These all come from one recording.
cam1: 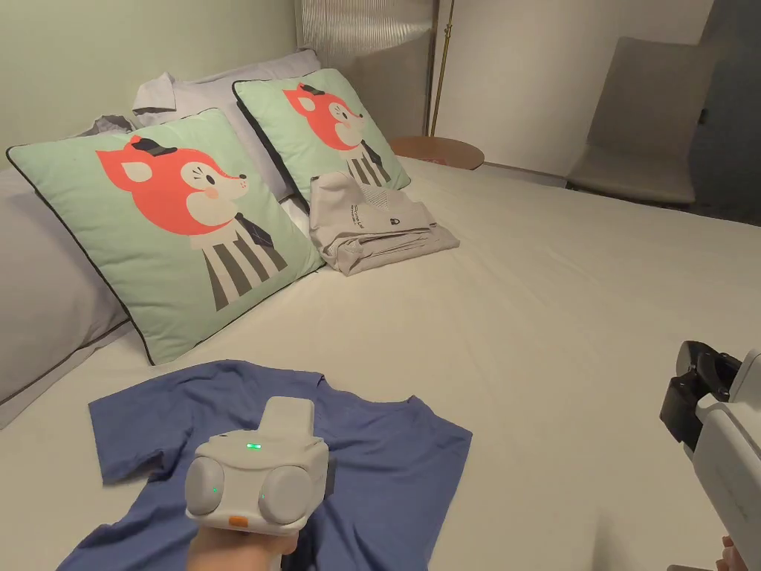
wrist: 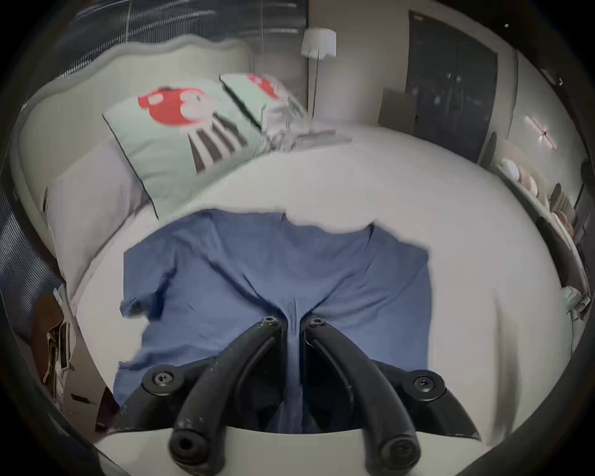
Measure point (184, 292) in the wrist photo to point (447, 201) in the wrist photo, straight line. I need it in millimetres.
I'd say 592 mm.
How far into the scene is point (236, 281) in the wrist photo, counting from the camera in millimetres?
Estimated at 186 mm.
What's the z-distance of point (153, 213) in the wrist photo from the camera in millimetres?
About 323 mm from the camera.
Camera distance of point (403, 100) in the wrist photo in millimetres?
I'd estimate 1199 mm.
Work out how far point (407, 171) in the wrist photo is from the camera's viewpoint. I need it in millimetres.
The camera is 464 mm from point (407, 171) in the wrist photo.
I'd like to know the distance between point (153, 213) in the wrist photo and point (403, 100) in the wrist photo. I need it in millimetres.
Roughly 2116 mm in a straight line.
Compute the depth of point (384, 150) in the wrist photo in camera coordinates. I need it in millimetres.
The depth is 592 mm.
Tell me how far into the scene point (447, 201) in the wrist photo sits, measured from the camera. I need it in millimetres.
Roughly 359 mm.
